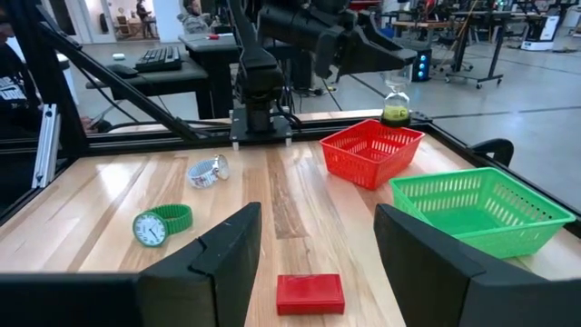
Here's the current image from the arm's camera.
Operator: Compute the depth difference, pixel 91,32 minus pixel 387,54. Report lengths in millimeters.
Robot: ~4152mm.
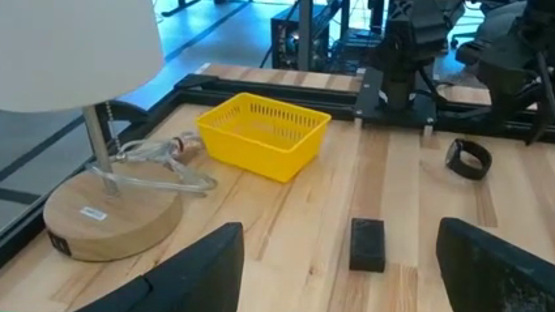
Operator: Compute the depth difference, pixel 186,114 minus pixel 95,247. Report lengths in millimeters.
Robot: ~290mm.
